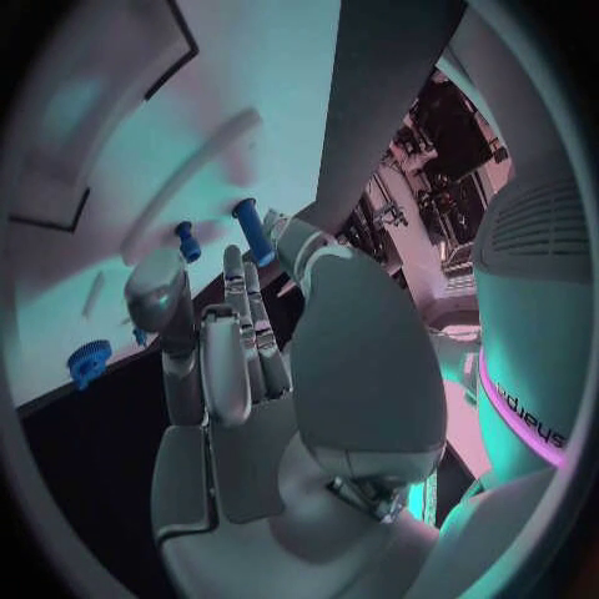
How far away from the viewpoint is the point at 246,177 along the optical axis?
0.335ft

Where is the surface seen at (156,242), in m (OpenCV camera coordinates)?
(-0.092, -0.030, 0.087)

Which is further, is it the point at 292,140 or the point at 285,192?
the point at 285,192

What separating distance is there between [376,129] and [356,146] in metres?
0.029

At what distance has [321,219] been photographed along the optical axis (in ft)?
1.113

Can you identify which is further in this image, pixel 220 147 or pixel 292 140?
pixel 292 140

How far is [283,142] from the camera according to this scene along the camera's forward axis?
0.098m

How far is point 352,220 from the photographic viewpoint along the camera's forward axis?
20.90 inches

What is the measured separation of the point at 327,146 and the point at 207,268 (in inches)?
6.79

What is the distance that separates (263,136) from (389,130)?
0.177 metres

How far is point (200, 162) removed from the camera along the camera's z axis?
0.068 metres

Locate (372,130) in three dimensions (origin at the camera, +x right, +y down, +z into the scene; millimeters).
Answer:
(85, -148, 136)

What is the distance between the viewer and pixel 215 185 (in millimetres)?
87

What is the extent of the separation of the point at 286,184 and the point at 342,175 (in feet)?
0.352

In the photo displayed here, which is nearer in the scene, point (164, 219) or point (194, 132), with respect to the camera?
point (194, 132)

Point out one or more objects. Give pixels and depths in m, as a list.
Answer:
- blue peg (255, 230): 0.118 m

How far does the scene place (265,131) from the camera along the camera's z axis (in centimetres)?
8.0

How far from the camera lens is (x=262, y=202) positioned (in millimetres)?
145
